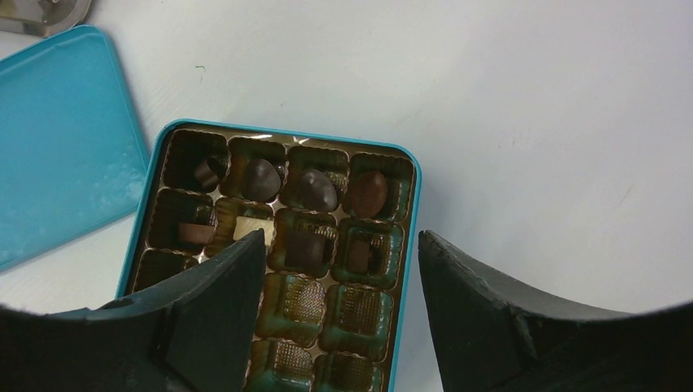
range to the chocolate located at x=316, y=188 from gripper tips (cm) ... 10
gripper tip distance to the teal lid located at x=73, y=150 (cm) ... 29
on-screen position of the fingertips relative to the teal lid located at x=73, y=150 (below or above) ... below
